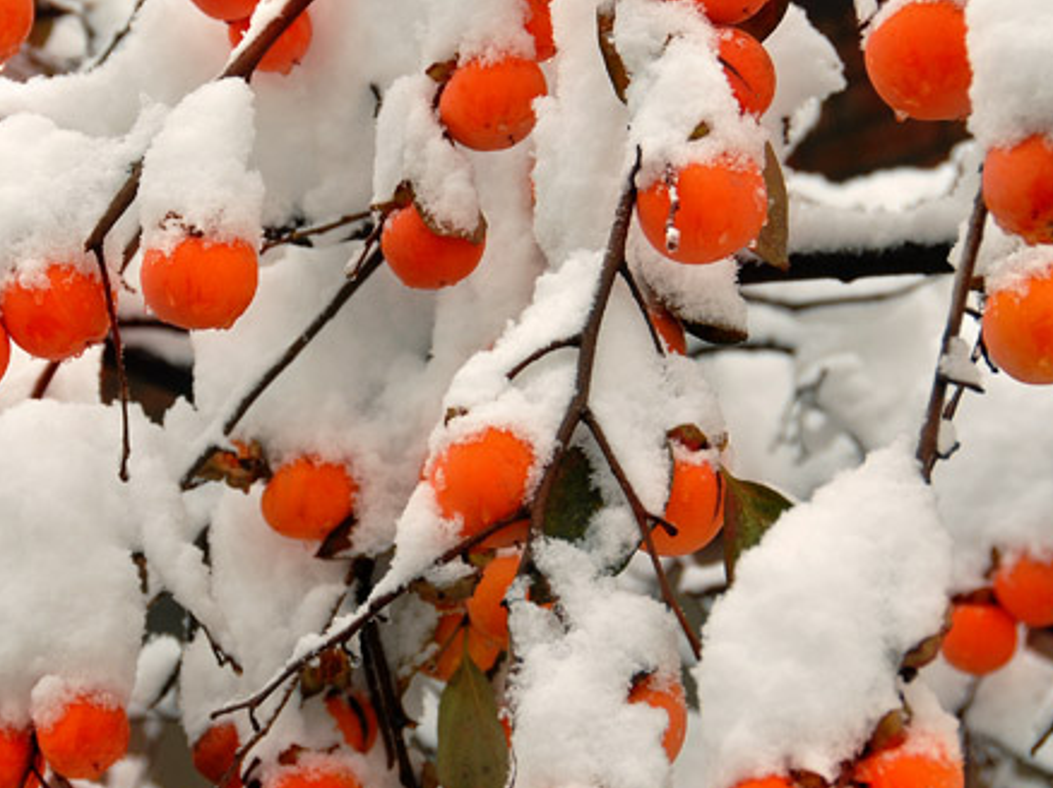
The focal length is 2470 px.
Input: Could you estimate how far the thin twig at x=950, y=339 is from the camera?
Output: ~96.4 cm
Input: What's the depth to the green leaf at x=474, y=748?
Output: ~105.9 cm
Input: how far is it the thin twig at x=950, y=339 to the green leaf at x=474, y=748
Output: ~26.8 cm
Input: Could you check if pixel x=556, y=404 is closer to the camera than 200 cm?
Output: Yes
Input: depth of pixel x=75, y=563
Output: ~121.0 cm
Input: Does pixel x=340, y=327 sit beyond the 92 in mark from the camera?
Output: No
